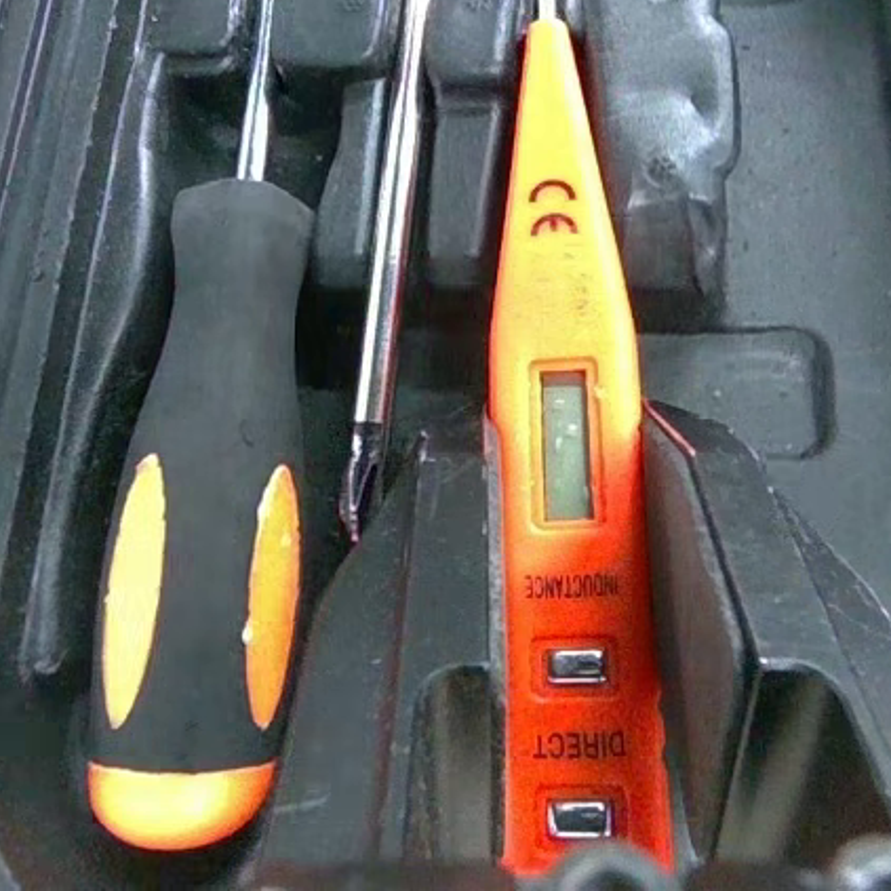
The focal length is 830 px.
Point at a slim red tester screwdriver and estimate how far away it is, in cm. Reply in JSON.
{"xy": [561, 409], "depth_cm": 8.8}
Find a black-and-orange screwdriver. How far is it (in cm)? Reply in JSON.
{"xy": [205, 599], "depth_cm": 9.1}
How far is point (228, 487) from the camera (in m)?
0.095
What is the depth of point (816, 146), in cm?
12.5
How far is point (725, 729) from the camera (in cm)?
6.2
